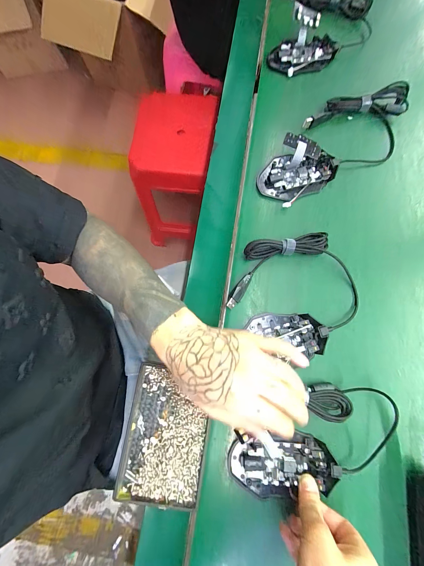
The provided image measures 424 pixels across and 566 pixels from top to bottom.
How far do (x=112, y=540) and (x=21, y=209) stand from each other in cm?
125.5

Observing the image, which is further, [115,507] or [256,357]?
[115,507]

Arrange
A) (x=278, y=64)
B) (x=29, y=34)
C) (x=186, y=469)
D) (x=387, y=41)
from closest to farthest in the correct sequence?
(x=186, y=469)
(x=278, y=64)
(x=387, y=41)
(x=29, y=34)

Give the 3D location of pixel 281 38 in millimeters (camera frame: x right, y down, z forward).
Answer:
(127, -449, 430)

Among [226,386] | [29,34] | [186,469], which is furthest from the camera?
[29,34]

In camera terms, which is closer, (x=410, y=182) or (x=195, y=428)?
(x=195, y=428)

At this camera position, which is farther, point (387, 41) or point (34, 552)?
point (34, 552)

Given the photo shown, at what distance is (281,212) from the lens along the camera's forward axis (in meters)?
0.35

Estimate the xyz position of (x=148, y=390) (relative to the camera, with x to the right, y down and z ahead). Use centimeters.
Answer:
(-7.5, 12.6, 27.3)

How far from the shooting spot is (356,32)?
17.43 inches

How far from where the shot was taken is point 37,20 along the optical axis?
1368 millimetres

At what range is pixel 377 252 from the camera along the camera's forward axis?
0.34 meters

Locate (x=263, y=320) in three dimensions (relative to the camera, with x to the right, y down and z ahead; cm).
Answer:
(6.8, 4.9, 30.8)

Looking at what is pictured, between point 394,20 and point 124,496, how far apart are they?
90.0 centimetres

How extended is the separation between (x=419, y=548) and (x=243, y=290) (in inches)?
12.57

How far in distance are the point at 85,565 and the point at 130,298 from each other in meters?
1.27

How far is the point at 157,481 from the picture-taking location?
25.2cm

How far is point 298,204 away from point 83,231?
300mm

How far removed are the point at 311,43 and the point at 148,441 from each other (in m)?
0.67

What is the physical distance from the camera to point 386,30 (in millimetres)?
477

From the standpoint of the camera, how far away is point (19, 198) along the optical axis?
0.738 feet

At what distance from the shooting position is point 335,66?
43.1 centimetres

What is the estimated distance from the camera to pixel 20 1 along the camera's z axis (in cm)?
132.3
